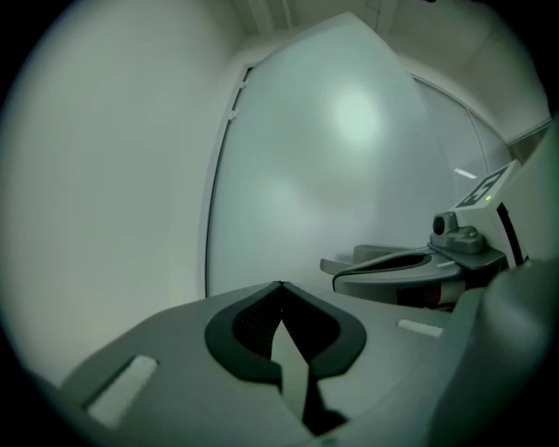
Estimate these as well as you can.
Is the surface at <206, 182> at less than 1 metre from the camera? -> yep
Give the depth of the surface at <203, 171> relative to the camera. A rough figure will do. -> 0.64 metres
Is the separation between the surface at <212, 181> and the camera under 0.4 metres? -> nope
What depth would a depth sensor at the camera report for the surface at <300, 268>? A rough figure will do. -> 0.59 metres
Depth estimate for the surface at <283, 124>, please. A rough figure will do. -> 0.63 metres
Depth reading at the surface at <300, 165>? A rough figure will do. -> 0.60 metres
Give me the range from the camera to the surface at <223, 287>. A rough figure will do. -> 0.64 metres
